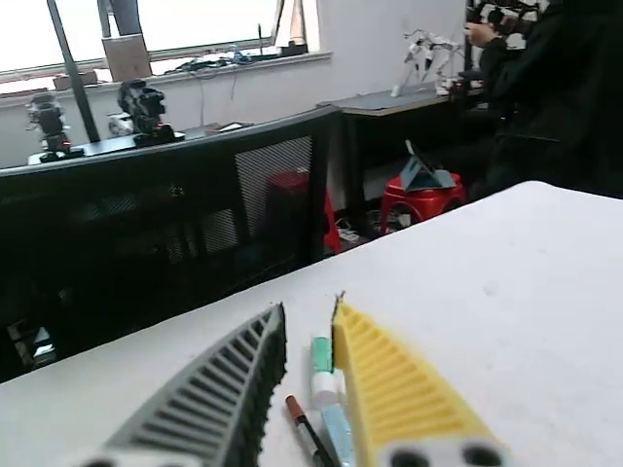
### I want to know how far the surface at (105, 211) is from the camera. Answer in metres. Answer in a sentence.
The camera sees the surface at (105, 211) at a depth of 0.517 m.

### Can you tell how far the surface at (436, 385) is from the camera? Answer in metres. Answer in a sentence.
Looking through the camera, the surface at (436, 385) is about 0.094 m away.

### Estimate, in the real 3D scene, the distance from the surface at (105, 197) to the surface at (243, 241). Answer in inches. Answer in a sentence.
The segment joining the surface at (105, 197) and the surface at (243, 241) has a length of 8.2 in.

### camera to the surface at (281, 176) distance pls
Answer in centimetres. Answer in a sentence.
The camera is separated from the surface at (281, 176) by 61.9 cm.

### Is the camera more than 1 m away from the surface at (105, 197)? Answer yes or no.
no

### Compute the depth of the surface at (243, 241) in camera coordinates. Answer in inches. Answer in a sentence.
The distance from the camera to the surface at (243, 241) is 25.8 in.

